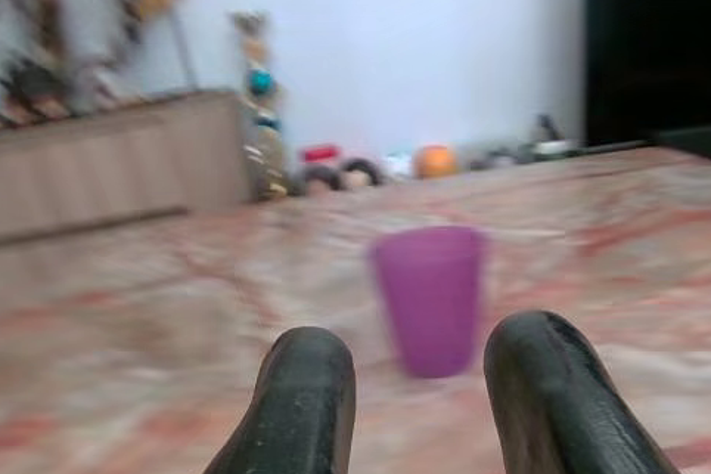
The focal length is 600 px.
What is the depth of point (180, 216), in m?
1.079
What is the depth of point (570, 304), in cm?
45.1
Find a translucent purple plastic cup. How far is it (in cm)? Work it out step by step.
Position in the image: (431, 299)
Edge pixels: (382, 302), (480, 302)
Size in the image = 480 - 382 = 98 px
Real size ≈ 6.0 cm
Distance = focal length × real size / size in the image = 600 × 6.0 / 98 = 36.7 cm
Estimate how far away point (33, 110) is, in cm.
103.1
